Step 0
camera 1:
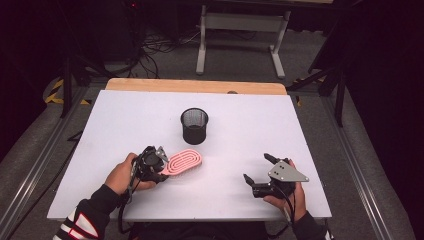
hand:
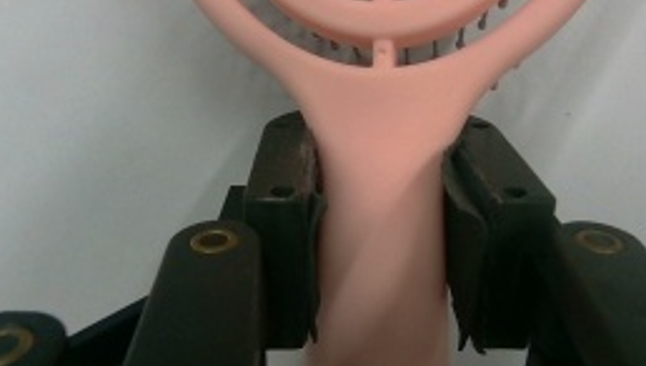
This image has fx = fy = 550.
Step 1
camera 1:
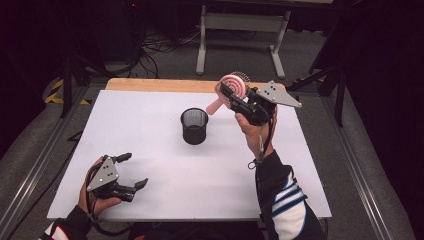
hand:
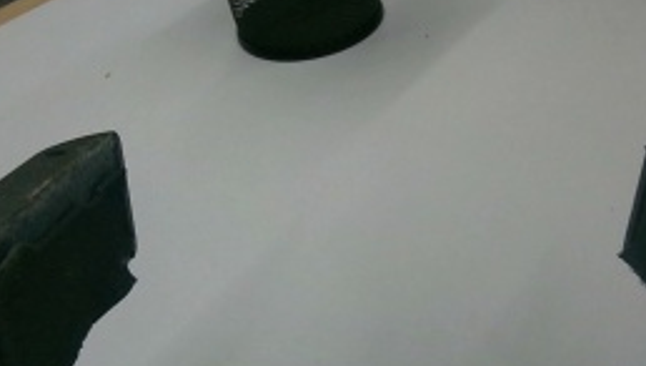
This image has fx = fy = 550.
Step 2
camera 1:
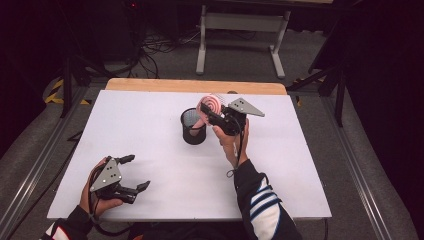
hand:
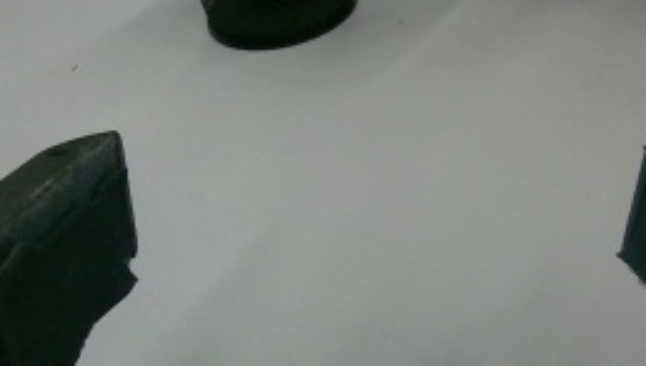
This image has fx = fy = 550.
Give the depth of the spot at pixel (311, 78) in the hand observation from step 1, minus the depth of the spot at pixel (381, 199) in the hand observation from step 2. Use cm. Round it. 8 cm
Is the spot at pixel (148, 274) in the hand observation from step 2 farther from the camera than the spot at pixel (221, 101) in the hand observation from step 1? No
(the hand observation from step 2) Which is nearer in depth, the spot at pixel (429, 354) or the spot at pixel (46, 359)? The spot at pixel (46, 359)
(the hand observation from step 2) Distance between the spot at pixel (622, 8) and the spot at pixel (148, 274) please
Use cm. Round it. Around 24 cm
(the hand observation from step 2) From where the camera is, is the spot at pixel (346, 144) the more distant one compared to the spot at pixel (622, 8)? No
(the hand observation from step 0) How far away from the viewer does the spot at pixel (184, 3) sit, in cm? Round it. Around 11 cm
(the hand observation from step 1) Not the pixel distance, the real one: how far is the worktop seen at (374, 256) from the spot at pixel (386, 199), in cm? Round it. Around 3 cm
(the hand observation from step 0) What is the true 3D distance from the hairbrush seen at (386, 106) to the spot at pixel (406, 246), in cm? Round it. Around 2 cm
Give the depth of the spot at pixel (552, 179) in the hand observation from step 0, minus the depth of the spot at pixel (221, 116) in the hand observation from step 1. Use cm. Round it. -15 cm
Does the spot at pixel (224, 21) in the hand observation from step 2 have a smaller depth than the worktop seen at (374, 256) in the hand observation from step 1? No
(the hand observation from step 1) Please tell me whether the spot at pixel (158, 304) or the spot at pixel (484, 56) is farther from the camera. The spot at pixel (484, 56)
